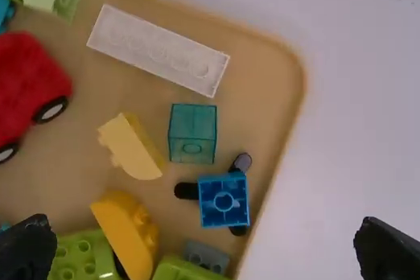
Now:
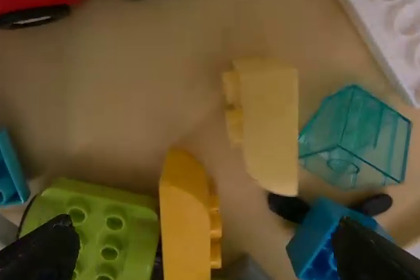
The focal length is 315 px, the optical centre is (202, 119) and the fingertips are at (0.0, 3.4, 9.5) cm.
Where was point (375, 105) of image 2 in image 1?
[189, 108]
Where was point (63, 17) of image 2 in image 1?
[18, 149]
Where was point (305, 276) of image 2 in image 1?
[205, 223]
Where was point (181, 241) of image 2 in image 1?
[120, 236]
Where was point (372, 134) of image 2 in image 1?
[192, 123]
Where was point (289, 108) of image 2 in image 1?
[130, 135]
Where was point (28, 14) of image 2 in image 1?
out of view
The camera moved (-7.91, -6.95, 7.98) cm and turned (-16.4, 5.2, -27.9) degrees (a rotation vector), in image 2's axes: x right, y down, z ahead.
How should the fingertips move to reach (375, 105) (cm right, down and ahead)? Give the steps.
In image 1: (189, 108)
Lens distortion: small
Without the rotation = (189, 108) rotated by (16.4, -5.2, 27.9) degrees = (189, 5)
Shift in x = 189 − 375 = -186 px
Pixels from centre = 189 − 202 = -13 px
Depth = (focal length × move right − pixels from centre × move ahead) / shift = (315 × (-7.91) − (-13) × 7.98) / (-186) = (-2491.65 − (-103.74)) / (-186) = -2387.91 / (-186) = 12.8 cm
Right of the camera = (x − centre x) × depth / focal length = (375 − 202) × 12.8 / 315 = 7.0 cm
Down from the camera = (y − centre y) × depth / focal length = (105 − 119) × 12.8 / 315 = -0.6 cm
From the fingertips = (right, down, depth) − fingertips = (7.0, -0.6, 12.8) − (0.0, 3.4, 9.5) = (7.0, -4.0, 3.3) cm
Between the fingers? no
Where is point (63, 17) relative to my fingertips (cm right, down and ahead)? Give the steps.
In image 1: (18, 149)
Lens distortion: small
Without the rotation = (18, 149) rotated by (16.4, -5.2, 27.9) degrees = (-2, -49)
Shift in y = -49 − 17 = -66 px
Pixels from centre = -49 − 119 = -168 px
Depth = (focal length × move down − pixels from centre × move ahead) / shift = (315 × (-6.95) − (-168) × 7.98) / (-66) = (-2189.25 − (-1340.64)) / (-66) = -848.61 / (-66) = 12.9 cm
Right of the camera = (x − centre x) × depth / focal length = (63 − 202) × 12.9 / 315 = -5.7 cm
Down from the camera = (y − centre y) × depth / focal length = (17 − 119) × 12.9 / 315 = -4.2 cm
From the fingertips = (right, down, depth) − fingertips = (-5.7, -4.2, 12.9) − (0.0, 3.4, 9.5) = (-5.7, -7.6, 3.4) cm
Between the fingers? no
